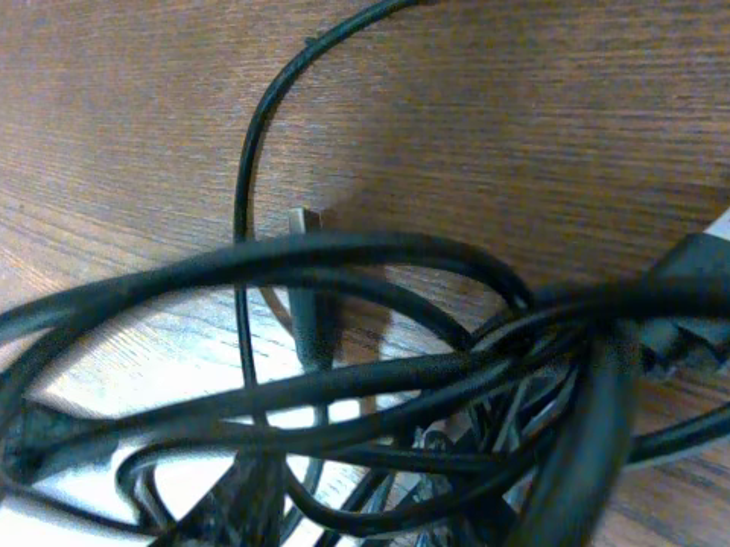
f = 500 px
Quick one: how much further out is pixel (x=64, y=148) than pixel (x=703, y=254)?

163 millimeters

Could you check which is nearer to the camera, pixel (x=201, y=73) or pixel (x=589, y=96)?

Pixel (x=589, y=96)

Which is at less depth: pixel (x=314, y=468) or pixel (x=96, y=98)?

Pixel (x=314, y=468)

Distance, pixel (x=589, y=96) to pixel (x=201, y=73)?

128 millimeters

